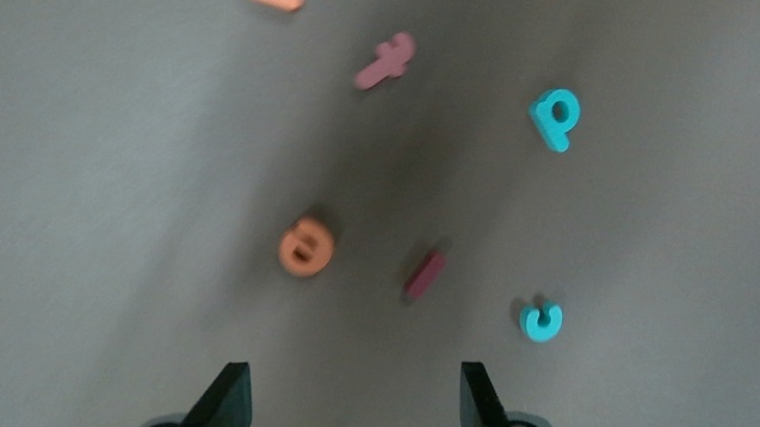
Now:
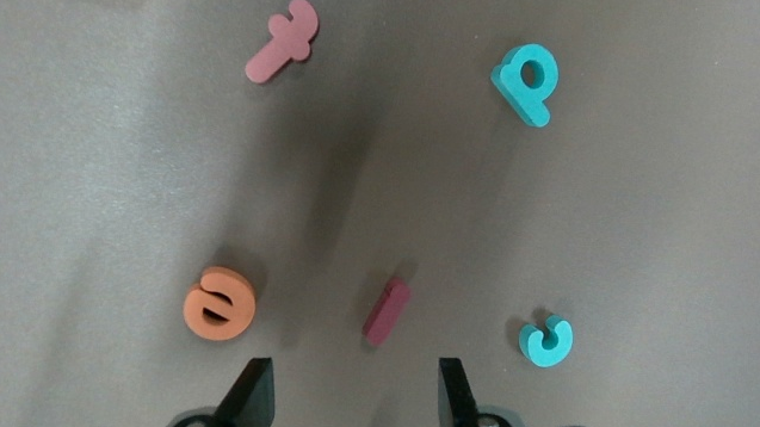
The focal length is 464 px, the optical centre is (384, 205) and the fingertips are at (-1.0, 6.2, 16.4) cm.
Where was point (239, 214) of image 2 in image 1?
[330, 182]
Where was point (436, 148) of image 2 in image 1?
[480, 156]
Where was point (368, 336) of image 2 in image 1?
[406, 293]
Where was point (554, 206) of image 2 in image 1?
[562, 215]
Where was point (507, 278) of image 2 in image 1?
[518, 266]
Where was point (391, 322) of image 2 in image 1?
[426, 283]
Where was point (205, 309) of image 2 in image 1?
[295, 250]
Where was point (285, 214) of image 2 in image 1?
[364, 188]
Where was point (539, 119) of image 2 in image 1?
[560, 146]
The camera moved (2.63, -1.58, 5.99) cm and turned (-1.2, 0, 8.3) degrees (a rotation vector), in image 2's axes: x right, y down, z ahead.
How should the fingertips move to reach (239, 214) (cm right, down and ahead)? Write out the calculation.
Match in image 1: (330, 182)
Lens distortion: small
Corrected for the turn = (330, 182) rotated by (1.2, 0, -8.3) degrees = (326, 180)
Parallax in x = 326 - 239 = 87 px
Pixels from centre = 326 - 384 = -58 px
Depth = (focal length * move right - pixels from centre * move ahead) / parallax = (464 * 2.63 - (-58) * 5.99) / 87 = (1220.32 - (-347.42)) / 87 = 1567.74 / 87 = 18.0 cm
Right of the camera = (x - centre x) * depth / focal length = (239 - 384) * 18.0 / 464 = -5.6 cm
Down from the camera = (y - centre y) * depth / focal length = (214 - 205) * 18.0 / 464 = 0.3 cm
Offset = (right, down, depth) - fingertips = (-5.6, 0.3, 18.0) - (-1.0, 6.2, 16.4) = (-4.6, -5.9, 1.6) cm
Between the fingers? no
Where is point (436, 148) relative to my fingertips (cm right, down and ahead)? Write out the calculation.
Match in image 1: (480, 156)
Lens distortion: small
Corrected for the turn = (480, 156) rotated by (1.2, 0, -8.3) degrees = (471, 133)
Parallax in x = 471 - 436 = 35 px
Pixels from centre = 471 - 384 = 87 px
Depth = (focal length * move right - pixels from centre * move ahead) / parallax = (464 * 2.63 - 87 * 5.99) / 35 = (1220.32 - 521.13) / 35 = 699.19 / 35 = 20.0 cm
Right of the camera = (x - centre x) * depth / focal length = (436 - 384) * 20.0 / 464 = 2.2 cm
Down from the camera = (y - centre y) * depth / focal length = (148 - 205) * 20.0 / 464 = -2.5 cm
Offset = (right, down, depth) - fingertips = (2.2, -2.5, 20.0) - (-1.0, 6.2, 16.4) = (3.2, -8.7, 3.6) cm
Between the fingers? no
